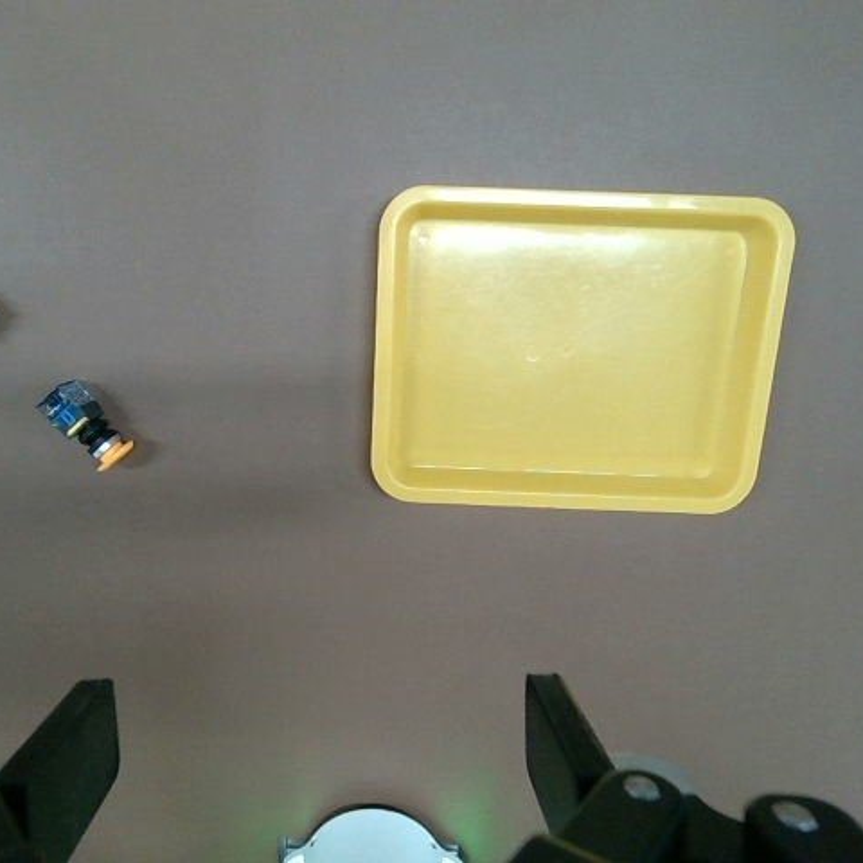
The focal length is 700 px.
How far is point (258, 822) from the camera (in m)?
0.72
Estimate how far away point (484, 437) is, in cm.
62.3
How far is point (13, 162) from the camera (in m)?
0.58
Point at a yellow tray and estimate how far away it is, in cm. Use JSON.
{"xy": [576, 342], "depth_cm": 60.1}
